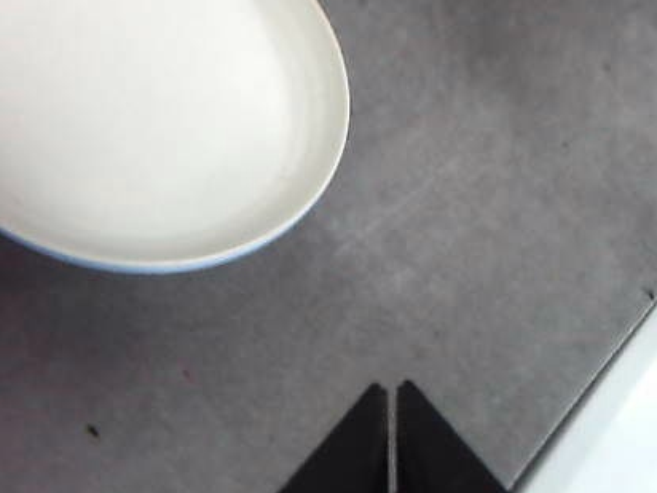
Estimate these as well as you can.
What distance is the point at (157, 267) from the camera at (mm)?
294 millimeters
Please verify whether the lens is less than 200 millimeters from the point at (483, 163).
No
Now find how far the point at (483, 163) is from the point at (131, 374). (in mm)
229 millimeters
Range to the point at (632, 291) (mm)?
429 millimeters
